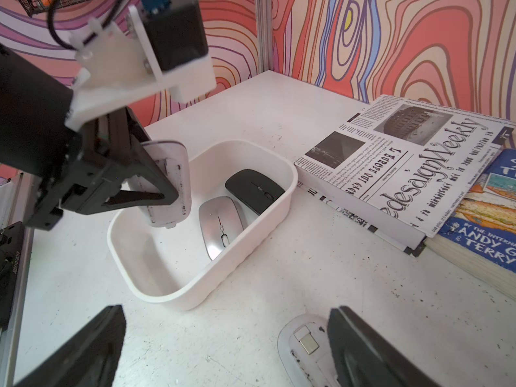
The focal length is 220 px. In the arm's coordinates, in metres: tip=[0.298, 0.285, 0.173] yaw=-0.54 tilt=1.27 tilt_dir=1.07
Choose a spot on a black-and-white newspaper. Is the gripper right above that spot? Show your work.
Black-and-white newspaper: at (407, 156)
Going straight down, the gripper lands at: (254, 383)
Error right in the image ≈ 0.233 m
Error up in the image ≈ 0.224 m
Image right, in the arm's axes = (cos(yaw), sin(yaw)) = (cos(-0.54), sin(-0.54)) = (0.858, -0.514)
Image up, in the arm's axes = (-sin(yaw), cos(yaw)) = (0.514, 0.858)
Move = error right × image right + error up × image up = 0.233 × (0.858, -0.514) + 0.224 × (0.514, 0.858) = (0.315, 0.072) m
Goal = tip + move = (0.298, 0.285) + (0.315, 0.072) = (0.613, 0.357) m
Distance to move = √(0.315² + 0.072²) = 0.323 m
Lined up (within 0.02 m)? 0.323 ≥ 0.02, so no
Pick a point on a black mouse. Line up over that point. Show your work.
Black mouse: at (251, 186)
Going straight down, the gripper lands at: (254, 383)
Error right in the image ≈ 0.011 m
Error up in the image ≈ 0.225 m
Image right, in the arm's axes = (cos(yaw), sin(yaw)) = (cos(-0.54), sin(-0.54)) = (0.858, -0.514)
Image up, in the arm's axes = (-sin(yaw), cos(yaw)) = (0.514, 0.858)
Move = error right × image right + error up × image up = 0.011 × (0.858, -0.514) + 0.225 × (0.514, 0.858) = (0.125, 0.187) m
Goal = tip + move = (0.298, 0.285) + (0.125, 0.187) = (0.423, 0.472) m
Distance to move = √(0.125² + 0.187²) = 0.225 m
Lined up already (within 0.02 m)? 0.225 ≥ 0.02, so no
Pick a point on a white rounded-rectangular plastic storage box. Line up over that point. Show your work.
White rounded-rectangular plastic storage box: at (168, 270)
Going straight down, the gripper lands at: (254, 383)
Error right in the image ≈ -0.111 m
Error up in the image ≈ 0.114 m
Image right, in the arm's axes = (cos(yaw), sin(yaw)) = (cos(-0.54), sin(-0.54)) = (0.858, -0.514)
Image up, in the arm's axes = (-sin(yaw), cos(yaw)) = (0.514, 0.858)
Move = error right × image right + error up × image up = -0.111 × (0.858, -0.514) + 0.114 × (0.514, 0.858) = (-0.037, 0.155) m
Goal = tip + move = (0.298, 0.285) + (-0.037, 0.155) = (0.261, 0.440) m
Distance to move = √((-0.037)² + 0.155²) = 0.159 m
Lined up already (within 0.02 m)? 0.159 ≥ 0.02, so no
